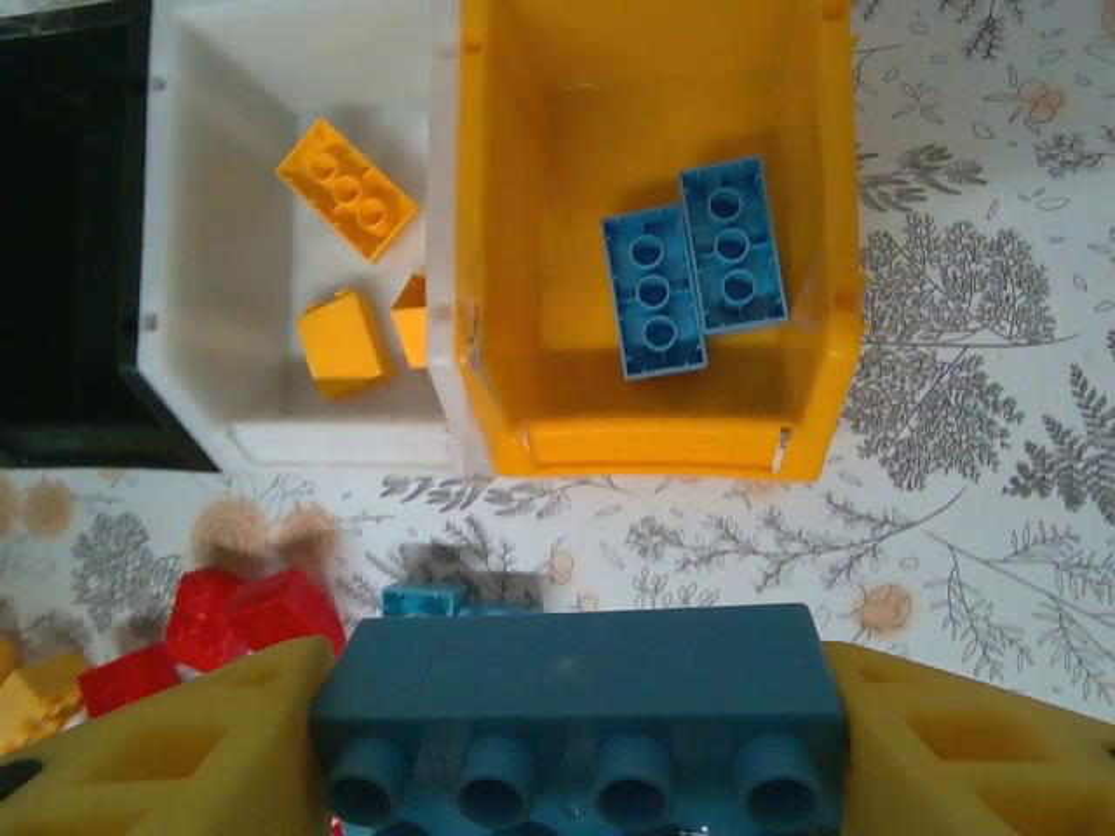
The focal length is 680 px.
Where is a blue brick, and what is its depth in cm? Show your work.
Pixel: (734, 248)
Edge pixels: (718, 165), (747, 328)
Apparent size = sqrt((747 - 718)**2 + (328 - 165)**2) = 166 px
Physical size ~ 6.4 cm
Distance = focal length * physical size / apparent size = 680 * 6.4 / 166 = 26.2 cm
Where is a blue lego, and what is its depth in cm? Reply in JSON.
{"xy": [671, 721], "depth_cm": 6.6}
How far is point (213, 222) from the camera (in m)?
0.266
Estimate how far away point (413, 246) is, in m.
0.307
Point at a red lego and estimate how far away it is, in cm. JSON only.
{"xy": [145, 671], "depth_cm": 30.7}
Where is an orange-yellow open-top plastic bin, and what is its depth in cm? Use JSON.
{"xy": [589, 96], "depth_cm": 29.2}
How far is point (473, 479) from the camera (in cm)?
29.9
